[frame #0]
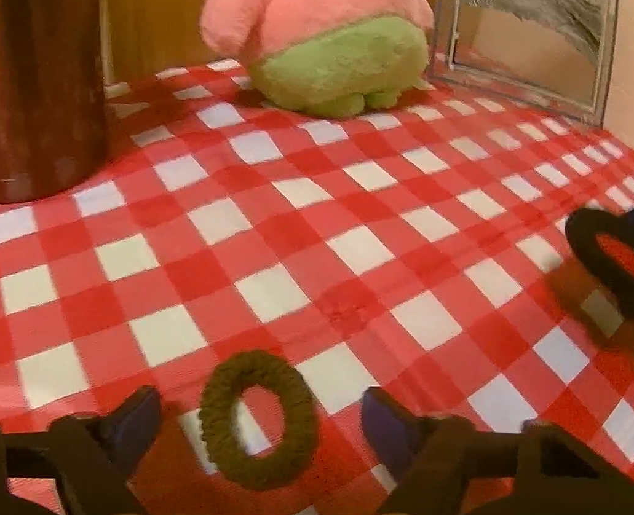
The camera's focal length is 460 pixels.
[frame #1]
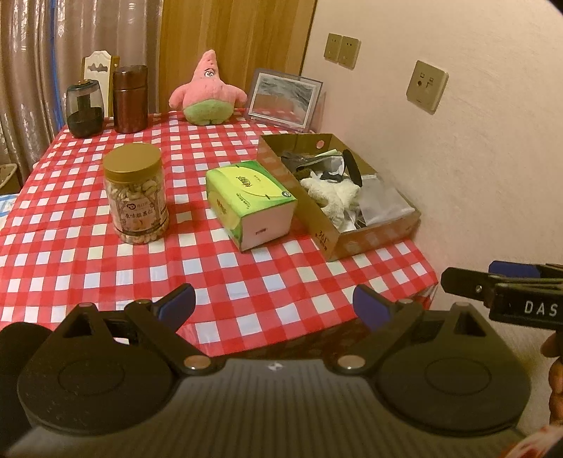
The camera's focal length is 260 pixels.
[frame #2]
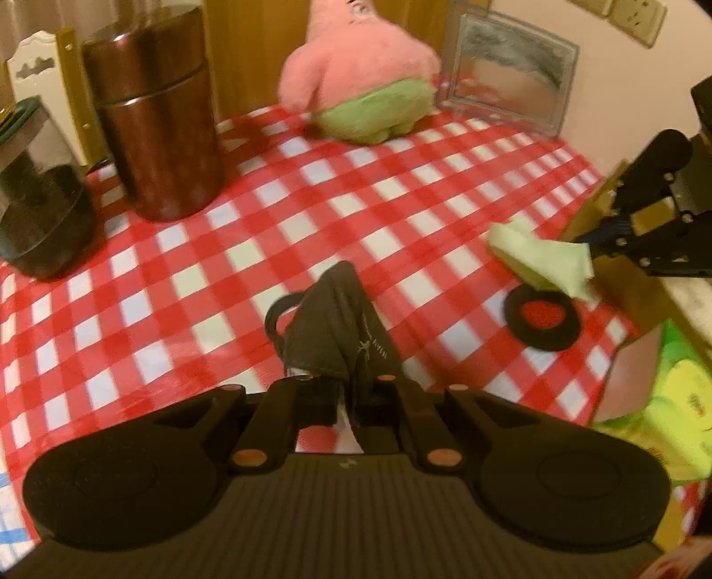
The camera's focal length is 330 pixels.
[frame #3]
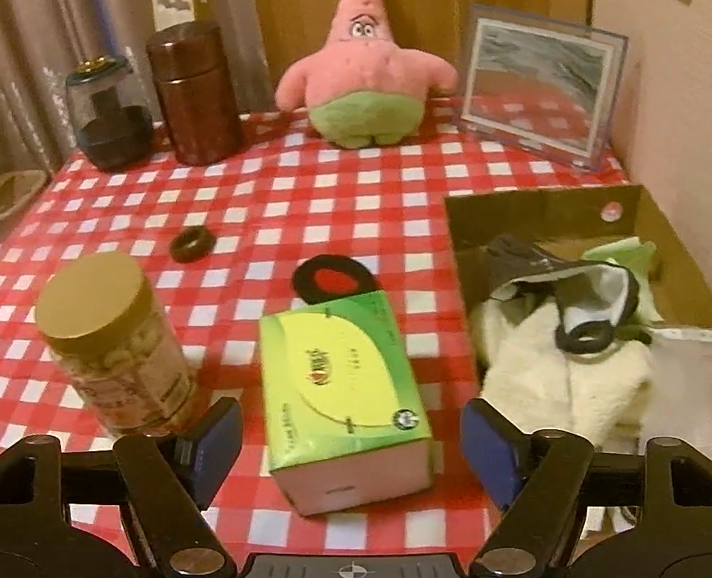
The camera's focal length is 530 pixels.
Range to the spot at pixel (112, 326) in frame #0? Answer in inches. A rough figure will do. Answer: About 7 inches from the camera.
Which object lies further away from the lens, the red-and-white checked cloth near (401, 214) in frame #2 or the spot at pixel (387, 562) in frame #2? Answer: I think the red-and-white checked cloth near (401, 214) in frame #2.
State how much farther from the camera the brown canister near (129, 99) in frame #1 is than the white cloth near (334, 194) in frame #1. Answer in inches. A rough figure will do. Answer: 6 inches behind.
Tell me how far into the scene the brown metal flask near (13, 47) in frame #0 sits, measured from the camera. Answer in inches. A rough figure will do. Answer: 7 inches or so.
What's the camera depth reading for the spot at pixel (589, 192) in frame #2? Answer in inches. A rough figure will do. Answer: 15 inches.
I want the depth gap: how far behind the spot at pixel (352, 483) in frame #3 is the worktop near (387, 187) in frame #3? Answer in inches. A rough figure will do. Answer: 12 inches behind.
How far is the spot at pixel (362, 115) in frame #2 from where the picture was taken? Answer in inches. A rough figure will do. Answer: About 13 inches from the camera.
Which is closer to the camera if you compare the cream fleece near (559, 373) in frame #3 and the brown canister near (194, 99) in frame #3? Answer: Looks like the cream fleece.
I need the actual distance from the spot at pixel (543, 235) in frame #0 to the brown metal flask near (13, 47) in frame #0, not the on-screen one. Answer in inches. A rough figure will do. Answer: ~13 inches
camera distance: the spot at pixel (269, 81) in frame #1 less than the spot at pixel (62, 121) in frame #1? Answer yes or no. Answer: yes
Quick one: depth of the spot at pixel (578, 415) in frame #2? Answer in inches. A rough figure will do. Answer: 9 inches or so.
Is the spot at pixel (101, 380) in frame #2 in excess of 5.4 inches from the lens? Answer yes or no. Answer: yes
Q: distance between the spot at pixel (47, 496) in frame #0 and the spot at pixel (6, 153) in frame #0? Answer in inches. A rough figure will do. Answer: ~8 inches
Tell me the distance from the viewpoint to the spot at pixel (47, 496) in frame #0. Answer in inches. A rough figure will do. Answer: 5 inches.
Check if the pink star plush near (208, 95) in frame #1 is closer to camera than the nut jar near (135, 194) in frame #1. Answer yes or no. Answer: no
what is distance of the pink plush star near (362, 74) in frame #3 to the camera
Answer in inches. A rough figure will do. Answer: About 25 inches from the camera.
